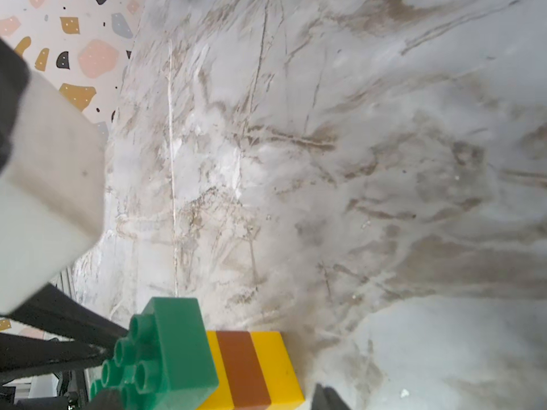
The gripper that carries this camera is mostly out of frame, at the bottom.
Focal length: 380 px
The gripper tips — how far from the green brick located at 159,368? 3.7 centimetres
